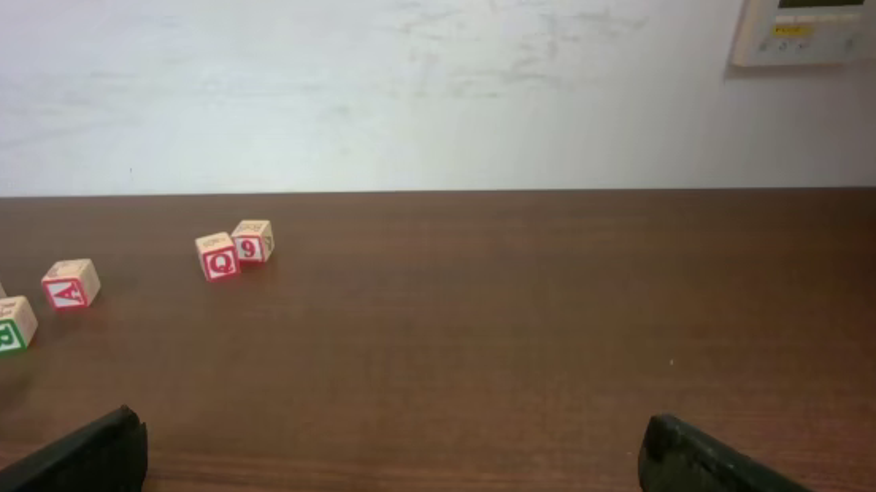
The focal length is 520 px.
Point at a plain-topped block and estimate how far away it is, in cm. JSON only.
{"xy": [72, 284], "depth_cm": 42.1}
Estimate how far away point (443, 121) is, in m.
0.586
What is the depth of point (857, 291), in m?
0.422
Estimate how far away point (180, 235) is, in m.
0.542
